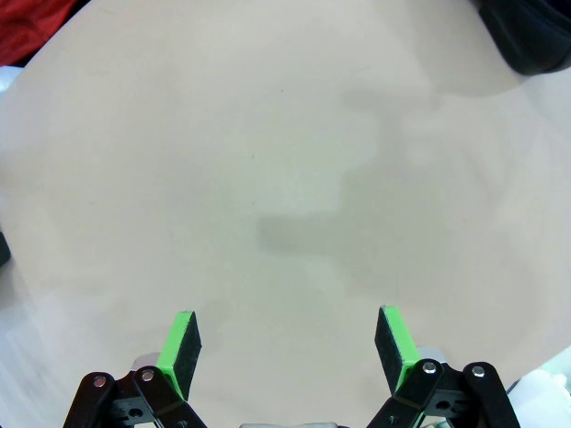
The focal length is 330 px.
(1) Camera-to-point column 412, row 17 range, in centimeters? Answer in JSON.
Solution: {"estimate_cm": 23.8}
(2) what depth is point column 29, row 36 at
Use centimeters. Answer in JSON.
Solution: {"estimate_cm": 39.2}
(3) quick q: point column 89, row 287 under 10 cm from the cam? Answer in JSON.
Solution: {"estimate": false}
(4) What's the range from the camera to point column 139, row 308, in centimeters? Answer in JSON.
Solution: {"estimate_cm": 31.5}
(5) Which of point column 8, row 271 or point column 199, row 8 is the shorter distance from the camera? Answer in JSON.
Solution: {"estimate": "point column 199, row 8"}
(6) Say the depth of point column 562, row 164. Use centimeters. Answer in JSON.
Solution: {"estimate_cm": 23.4}
